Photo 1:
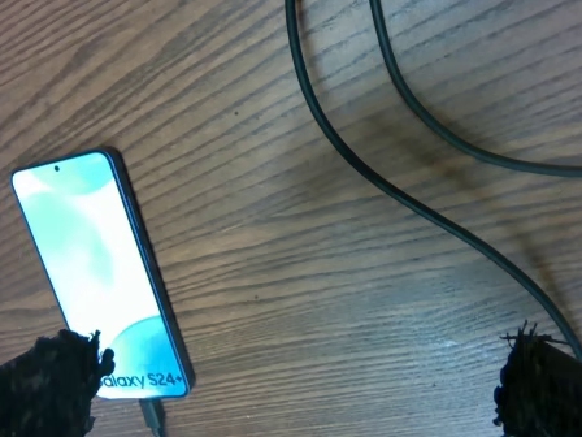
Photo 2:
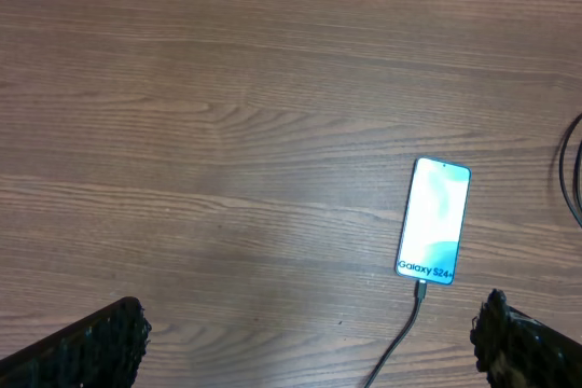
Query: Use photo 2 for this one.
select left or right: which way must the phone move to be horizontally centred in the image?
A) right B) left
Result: B
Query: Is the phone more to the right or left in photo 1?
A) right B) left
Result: B
